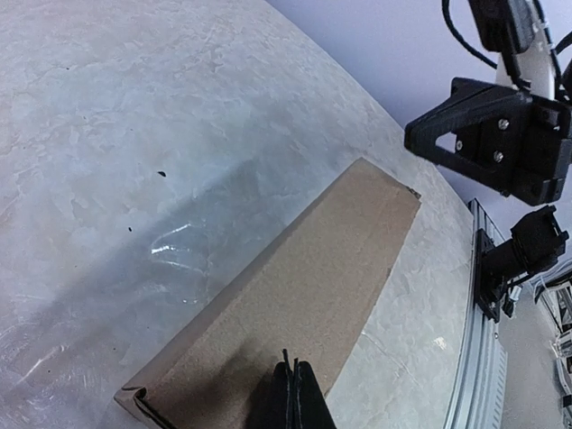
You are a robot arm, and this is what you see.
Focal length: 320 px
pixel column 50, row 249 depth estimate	5.9 in
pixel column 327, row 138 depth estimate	14.9 in
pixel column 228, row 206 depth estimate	9.5 in
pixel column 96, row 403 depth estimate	4.9 in
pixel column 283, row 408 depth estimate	2.6 in
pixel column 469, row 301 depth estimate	15.1 in
